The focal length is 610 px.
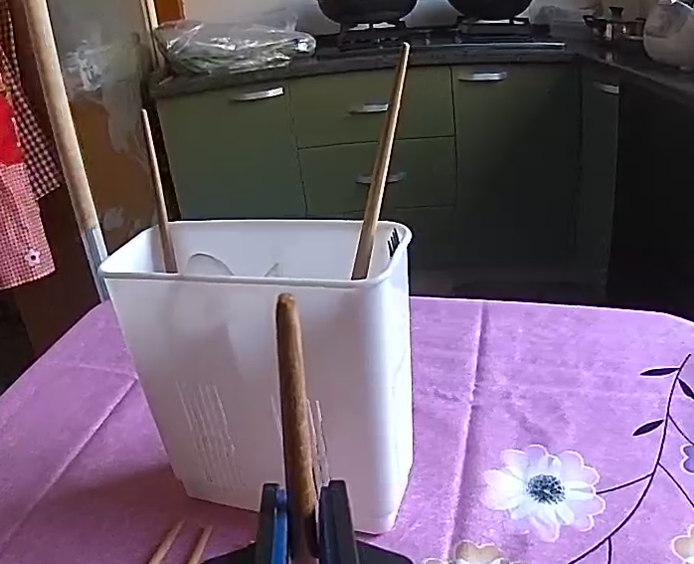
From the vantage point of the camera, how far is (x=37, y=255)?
1246mm

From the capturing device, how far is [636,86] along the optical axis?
133.1 cm

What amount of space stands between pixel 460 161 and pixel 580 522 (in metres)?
1.63

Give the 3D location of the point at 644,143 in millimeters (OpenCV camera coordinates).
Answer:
(726, -352, 1348)

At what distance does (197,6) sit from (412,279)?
4.197 ft

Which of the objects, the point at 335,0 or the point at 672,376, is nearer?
the point at 672,376

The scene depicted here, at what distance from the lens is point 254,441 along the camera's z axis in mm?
304

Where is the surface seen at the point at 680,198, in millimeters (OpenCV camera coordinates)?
(734, -202, 1203)

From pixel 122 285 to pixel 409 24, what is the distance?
200.0 centimetres

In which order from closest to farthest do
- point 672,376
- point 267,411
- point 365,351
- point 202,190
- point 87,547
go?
point 365,351 → point 267,411 → point 87,547 → point 672,376 → point 202,190

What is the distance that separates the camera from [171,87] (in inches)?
68.04

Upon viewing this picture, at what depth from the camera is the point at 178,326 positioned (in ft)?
0.92

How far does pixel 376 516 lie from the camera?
1.009 ft

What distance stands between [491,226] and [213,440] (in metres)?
1.73

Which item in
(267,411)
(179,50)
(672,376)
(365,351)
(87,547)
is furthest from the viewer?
(179,50)

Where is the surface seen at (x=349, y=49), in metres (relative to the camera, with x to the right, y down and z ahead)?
(0.018, -0.729, 1.824)

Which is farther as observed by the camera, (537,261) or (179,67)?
(537,261)

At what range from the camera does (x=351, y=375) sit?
26.1 centimetres

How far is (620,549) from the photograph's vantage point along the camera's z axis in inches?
11.26

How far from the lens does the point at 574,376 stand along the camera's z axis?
1.401ft

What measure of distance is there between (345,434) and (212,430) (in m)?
0.08

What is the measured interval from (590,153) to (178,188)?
127.2 cm

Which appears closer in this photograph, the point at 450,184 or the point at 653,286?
the point at 653,286
